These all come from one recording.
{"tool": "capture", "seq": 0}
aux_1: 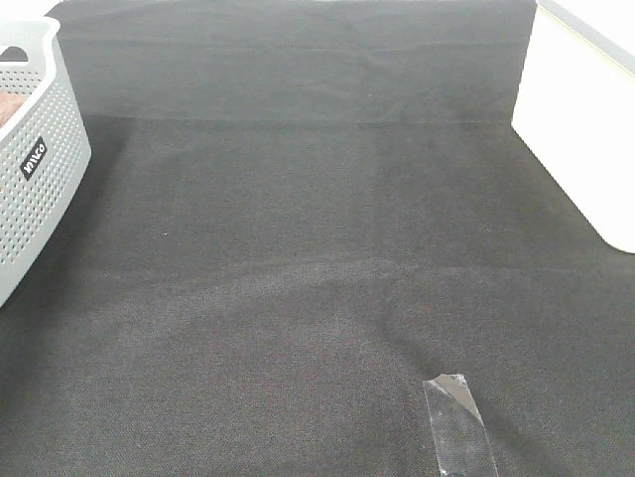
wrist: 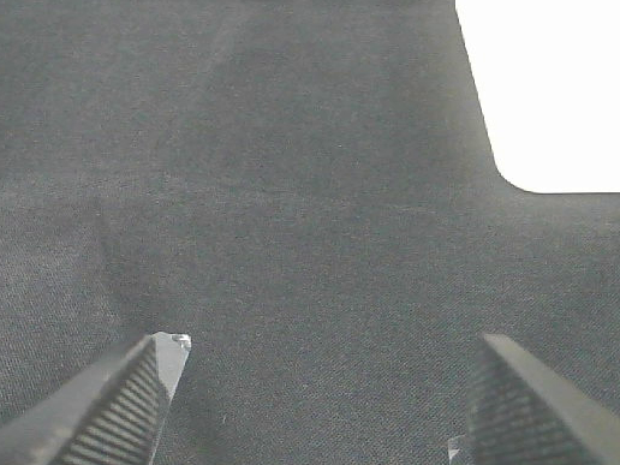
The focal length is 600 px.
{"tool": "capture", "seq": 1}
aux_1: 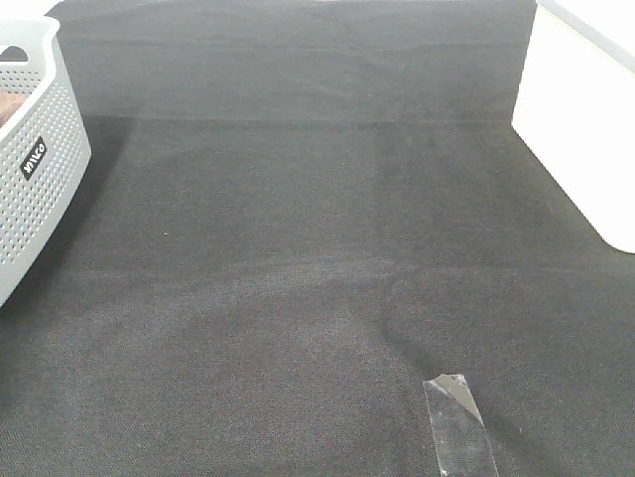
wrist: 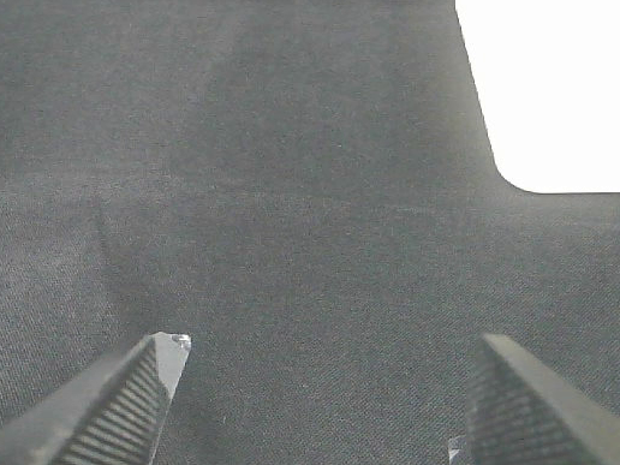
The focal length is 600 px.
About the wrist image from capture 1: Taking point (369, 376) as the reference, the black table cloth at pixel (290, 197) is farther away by 10cm.
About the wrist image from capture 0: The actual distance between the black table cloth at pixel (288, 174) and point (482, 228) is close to 16cm.
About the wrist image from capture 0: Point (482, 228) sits 44cm from the camera.
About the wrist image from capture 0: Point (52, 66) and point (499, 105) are 42cm apart.
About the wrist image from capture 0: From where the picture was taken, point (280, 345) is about 39cm away.
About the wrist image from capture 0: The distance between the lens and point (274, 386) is 37cm.
